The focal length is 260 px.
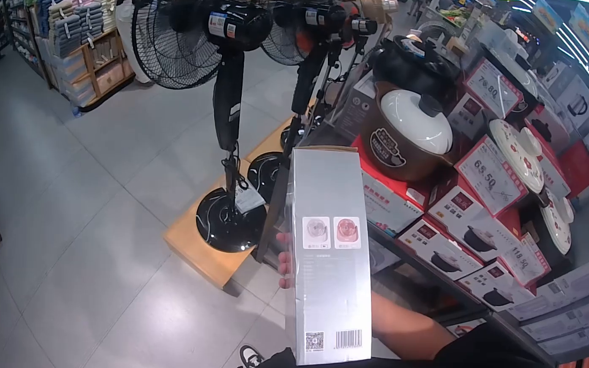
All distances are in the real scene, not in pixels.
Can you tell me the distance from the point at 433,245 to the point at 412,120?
31.5 cm

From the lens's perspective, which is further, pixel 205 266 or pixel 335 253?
pixel 205 266

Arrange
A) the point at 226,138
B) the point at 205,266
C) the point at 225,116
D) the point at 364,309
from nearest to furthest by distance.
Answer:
the point at 364,309 → the point at 225,116 → the point at 226,138 → the point at 205,266

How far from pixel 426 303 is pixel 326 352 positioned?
0.994 m

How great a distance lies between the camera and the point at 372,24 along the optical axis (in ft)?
3.956

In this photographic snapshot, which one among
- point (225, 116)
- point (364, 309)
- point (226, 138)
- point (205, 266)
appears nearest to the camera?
point (364, 309)

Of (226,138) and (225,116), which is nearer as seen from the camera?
(225,116)

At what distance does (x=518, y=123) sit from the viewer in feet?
1.827

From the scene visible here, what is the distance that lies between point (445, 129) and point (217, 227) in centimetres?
121.9

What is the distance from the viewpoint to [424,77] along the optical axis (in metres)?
0.640

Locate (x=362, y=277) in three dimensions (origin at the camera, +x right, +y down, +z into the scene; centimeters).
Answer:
(6.5, 8.7, 22.9)

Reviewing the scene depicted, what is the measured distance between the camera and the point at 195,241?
1.182 metres

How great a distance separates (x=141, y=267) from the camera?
115.9 cm

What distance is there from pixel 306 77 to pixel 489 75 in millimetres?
645

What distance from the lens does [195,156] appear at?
5.894 feet

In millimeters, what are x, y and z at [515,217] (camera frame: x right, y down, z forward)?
(531, 60, 449)

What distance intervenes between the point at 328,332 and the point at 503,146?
49.0cm

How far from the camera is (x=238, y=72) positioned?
0.616 m

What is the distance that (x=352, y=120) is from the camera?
0.765 m

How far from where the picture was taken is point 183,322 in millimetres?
1089

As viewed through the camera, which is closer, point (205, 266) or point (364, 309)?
point (364, 309)

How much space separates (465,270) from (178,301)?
1287 mm

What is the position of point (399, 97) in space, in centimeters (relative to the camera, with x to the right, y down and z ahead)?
(24.5, -21.0, 55.5)
